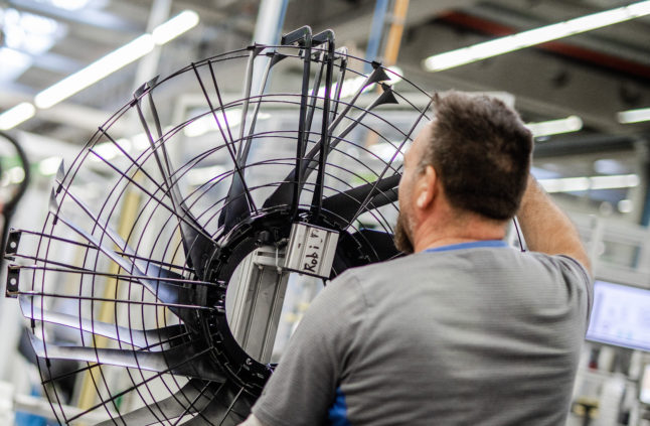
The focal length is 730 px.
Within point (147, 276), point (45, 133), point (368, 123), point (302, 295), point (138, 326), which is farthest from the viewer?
point (45, 133)

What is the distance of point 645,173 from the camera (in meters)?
10.1

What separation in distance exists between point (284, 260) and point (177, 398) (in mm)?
298

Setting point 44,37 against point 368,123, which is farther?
point 44,37

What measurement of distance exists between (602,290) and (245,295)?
12.1 feet

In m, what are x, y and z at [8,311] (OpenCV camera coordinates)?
(-2.48, 0.77, 5.69)

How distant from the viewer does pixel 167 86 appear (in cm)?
869

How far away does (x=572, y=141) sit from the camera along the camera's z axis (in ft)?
32.2

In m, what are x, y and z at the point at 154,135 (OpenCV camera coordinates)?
(-1.35, -0.62, 5.77)

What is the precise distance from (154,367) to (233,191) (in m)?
0.31

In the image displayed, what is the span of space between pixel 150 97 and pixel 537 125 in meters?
8.45

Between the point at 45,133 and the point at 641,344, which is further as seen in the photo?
the point at 45,133

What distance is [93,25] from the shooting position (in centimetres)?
759

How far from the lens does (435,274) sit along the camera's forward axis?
3.14 ft

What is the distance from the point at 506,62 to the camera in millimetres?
7508

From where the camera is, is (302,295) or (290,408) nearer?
(290,408)

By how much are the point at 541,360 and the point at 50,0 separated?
7093 mm

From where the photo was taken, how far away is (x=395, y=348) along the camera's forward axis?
92cm

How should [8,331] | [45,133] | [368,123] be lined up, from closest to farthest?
[368,123], [8,331], [45,133]

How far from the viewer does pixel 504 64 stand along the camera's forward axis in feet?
24.7

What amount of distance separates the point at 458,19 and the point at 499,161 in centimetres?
639

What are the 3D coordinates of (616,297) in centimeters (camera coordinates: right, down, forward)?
(180, 52, 450)

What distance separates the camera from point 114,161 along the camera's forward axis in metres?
7.67
